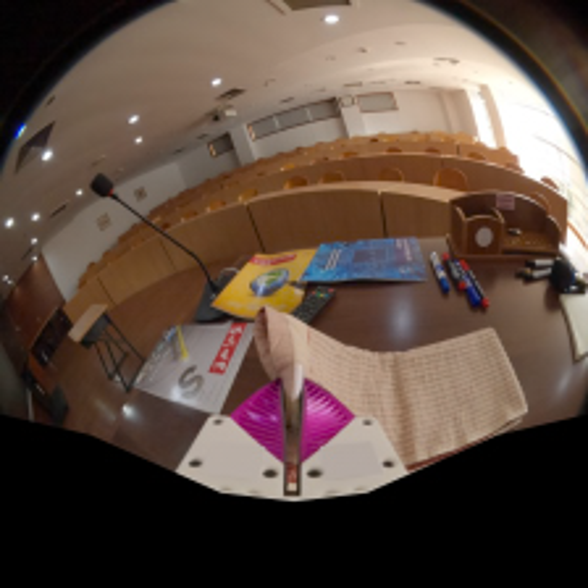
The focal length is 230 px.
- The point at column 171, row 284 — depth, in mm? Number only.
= 3303
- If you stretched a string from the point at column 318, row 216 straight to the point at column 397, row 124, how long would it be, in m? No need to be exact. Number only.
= 5.42
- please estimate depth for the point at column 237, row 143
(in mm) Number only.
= 6025
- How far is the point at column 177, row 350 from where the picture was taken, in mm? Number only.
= 467
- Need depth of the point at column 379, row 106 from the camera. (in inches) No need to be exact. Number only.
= 178
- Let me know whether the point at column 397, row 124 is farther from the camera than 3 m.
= yes
